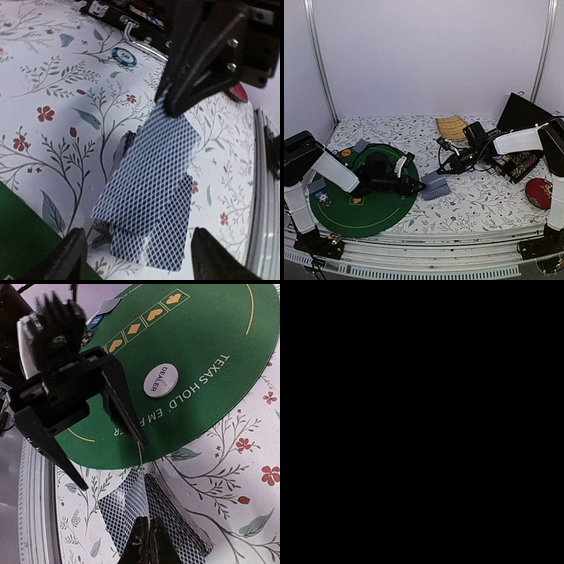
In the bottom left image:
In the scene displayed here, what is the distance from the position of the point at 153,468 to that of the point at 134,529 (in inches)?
4.80

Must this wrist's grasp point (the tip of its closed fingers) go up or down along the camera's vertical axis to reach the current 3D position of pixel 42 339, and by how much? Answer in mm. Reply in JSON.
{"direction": "up", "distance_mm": 96}

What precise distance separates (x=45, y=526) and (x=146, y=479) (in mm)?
234

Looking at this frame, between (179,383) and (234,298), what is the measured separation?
15.4 centimetres

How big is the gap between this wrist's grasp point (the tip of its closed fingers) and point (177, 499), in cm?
8.3

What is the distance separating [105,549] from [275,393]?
237 millimetres

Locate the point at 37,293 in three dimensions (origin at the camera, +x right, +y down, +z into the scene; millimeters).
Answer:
(-321, -401, 464)

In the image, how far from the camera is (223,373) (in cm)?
18.7

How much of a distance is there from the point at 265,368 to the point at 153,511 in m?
0.165

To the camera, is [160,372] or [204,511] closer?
[204,511]

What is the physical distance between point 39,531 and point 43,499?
5.9 cm

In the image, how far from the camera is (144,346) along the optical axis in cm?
28.6

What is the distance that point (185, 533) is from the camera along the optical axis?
4.97 inches

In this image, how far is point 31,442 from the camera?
0.449ft

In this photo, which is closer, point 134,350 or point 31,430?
point 31,430

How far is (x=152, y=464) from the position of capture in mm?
201

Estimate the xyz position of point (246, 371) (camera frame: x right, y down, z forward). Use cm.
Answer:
(10.4, -5.1, 17.1)

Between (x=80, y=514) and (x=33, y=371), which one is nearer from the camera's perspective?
(x=33, y=371)

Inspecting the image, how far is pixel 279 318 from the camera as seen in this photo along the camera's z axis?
16.4 centimetres

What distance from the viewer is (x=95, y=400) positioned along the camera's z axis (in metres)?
0.310

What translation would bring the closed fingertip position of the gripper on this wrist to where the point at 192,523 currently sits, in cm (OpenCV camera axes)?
(3.7, 2.8, 4.8)

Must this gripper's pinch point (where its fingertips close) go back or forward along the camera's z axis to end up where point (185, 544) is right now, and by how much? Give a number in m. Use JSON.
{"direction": "forward", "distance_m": 0.030}

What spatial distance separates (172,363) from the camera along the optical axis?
0.774 ft

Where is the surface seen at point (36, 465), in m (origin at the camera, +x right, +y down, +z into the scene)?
(-0.213, 0.085, 0.365)

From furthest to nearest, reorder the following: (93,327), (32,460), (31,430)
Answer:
(93,327)
(32,460)
(31,430)

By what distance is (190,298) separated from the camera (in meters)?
0.269

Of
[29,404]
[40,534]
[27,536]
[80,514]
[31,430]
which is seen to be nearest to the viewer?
[31,430]
